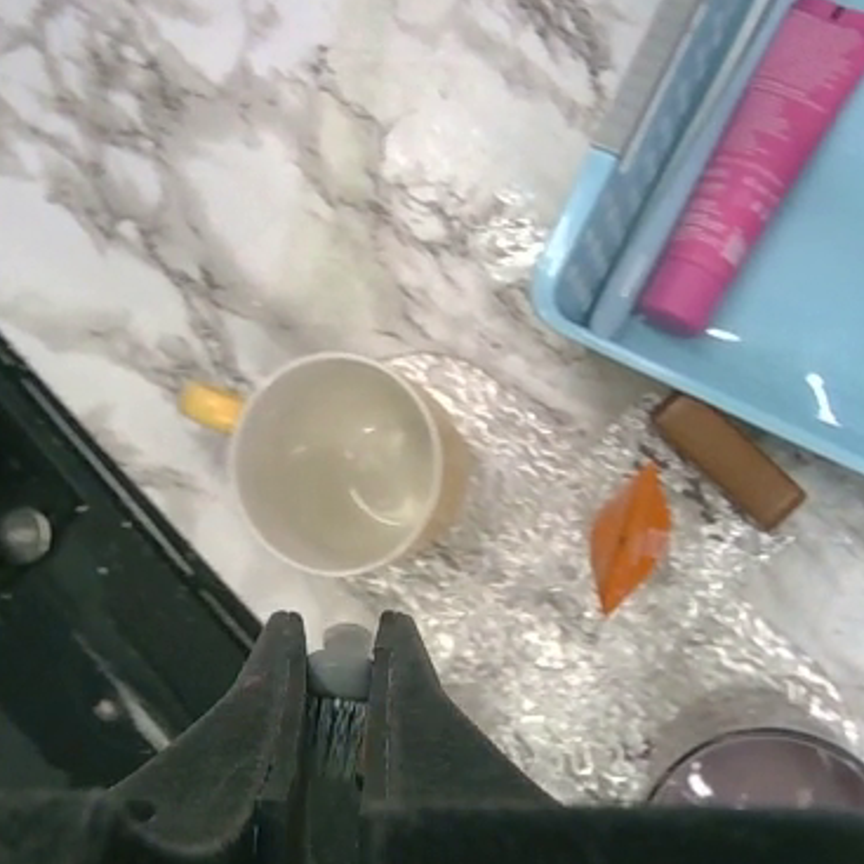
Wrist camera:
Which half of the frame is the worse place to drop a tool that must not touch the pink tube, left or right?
right
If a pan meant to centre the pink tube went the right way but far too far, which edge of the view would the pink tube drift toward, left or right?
left
